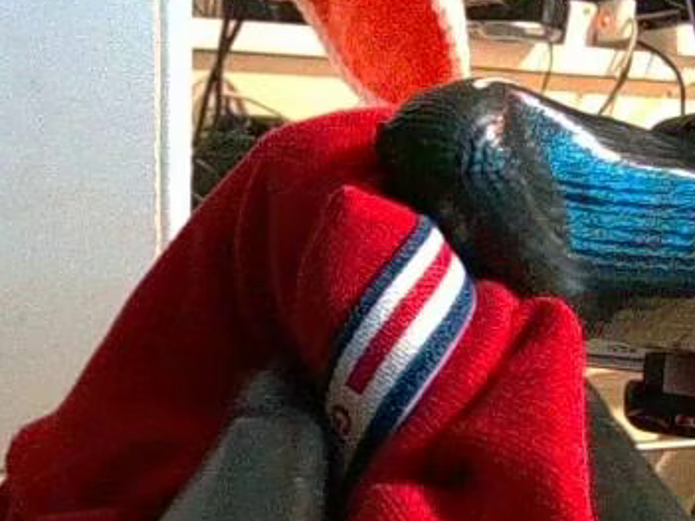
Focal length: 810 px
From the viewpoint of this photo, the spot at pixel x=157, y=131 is 9.6 inches away.
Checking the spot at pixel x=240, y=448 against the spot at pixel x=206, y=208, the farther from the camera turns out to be the spot at pixel x=206, y=208.
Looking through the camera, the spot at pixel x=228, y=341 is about 4.1 inches away.
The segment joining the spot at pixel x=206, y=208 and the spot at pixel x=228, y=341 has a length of 0.7 inches.
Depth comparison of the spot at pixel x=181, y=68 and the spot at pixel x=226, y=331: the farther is the spot at pixel x=181, y=68.
